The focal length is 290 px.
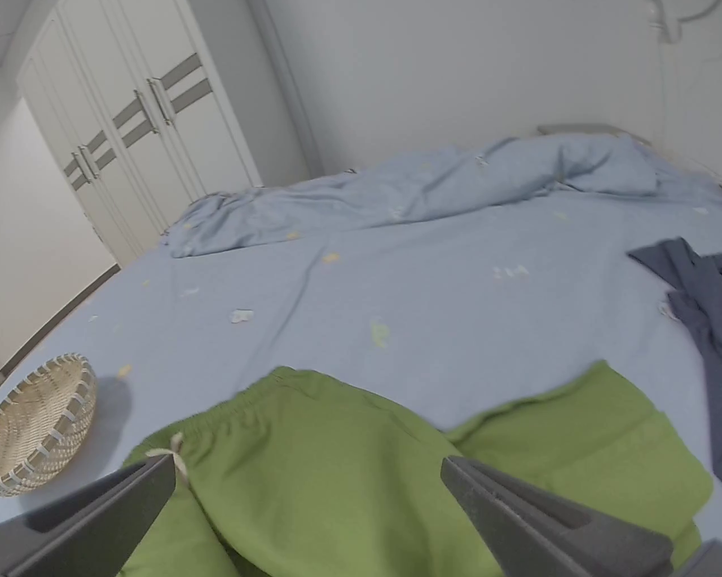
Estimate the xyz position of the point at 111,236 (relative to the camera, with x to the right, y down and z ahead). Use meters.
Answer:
(-1.746, -0.420, 1.609)

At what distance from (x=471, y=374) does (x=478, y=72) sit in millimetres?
1453

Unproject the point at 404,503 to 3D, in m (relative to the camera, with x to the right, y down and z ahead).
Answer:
(0.032, 0.130, 0.154)

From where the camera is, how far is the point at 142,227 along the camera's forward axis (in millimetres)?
1498

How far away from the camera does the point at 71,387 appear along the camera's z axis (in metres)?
0.34

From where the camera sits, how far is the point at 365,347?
33.5 cm

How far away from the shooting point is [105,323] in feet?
1.88

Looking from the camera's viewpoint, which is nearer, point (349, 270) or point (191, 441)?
point (191, 441)

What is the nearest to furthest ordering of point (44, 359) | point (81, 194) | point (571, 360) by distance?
point (571, 360), point (44, 359), point (81, 194)

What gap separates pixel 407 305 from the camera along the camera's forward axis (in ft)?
1.25

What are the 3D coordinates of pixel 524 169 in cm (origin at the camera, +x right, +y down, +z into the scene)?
(34.8, -24.9, 57.4)

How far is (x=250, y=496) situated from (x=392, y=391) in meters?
0.16

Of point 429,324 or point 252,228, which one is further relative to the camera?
point 252,228

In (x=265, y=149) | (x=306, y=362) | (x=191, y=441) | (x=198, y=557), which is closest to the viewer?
(x=198, y=557)

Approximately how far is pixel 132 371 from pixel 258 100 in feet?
4.24

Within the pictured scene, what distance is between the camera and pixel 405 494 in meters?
0.16

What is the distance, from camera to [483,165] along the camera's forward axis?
601mm

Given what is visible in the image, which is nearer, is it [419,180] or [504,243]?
[504,243]

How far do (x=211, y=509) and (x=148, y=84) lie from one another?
158.9 centimetres

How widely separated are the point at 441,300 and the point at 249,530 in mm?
323

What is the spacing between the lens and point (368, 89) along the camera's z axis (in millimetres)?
1320

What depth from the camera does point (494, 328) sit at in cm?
31.9

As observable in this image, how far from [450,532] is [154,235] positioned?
6.465ft
